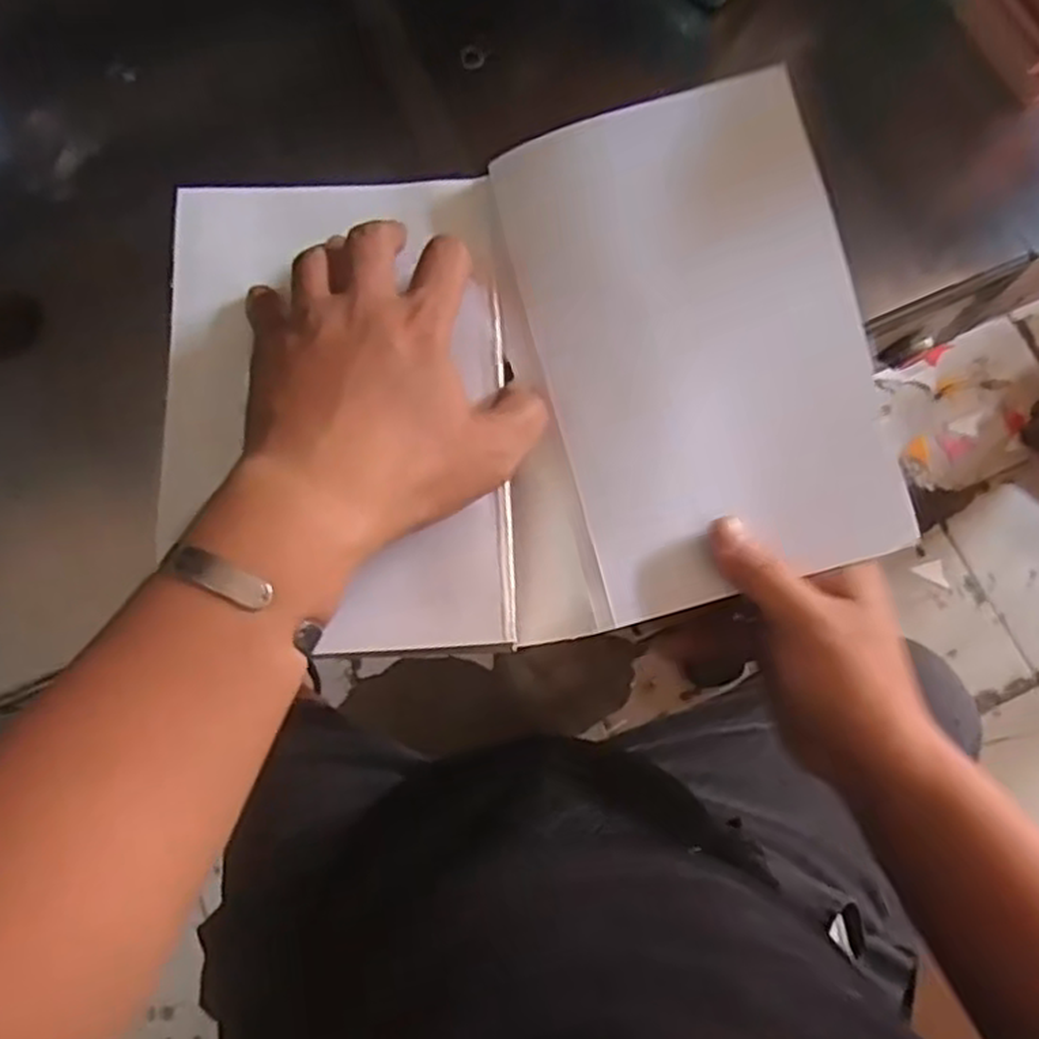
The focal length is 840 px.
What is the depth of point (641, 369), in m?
0.345
